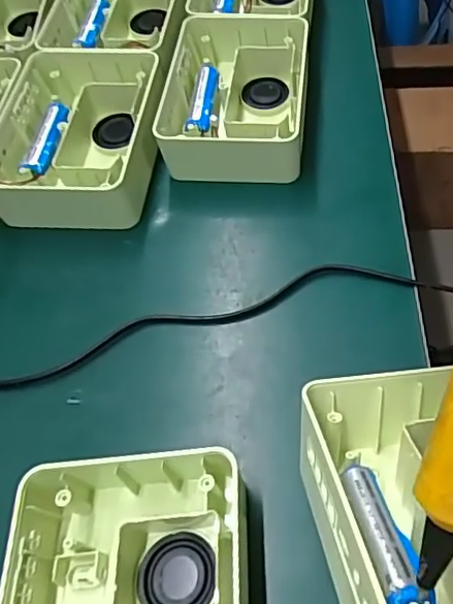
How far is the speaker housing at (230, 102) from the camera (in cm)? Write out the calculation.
Opposite edges: (229, 15), (229, 183)
True size: about 13.4 cm
Size in the image = 183 - 15 = 168 px
Focal length: about 580 px
Depth = focal length * true size / size in the image = 580 * 13.4 / 168 = 46.3 cm
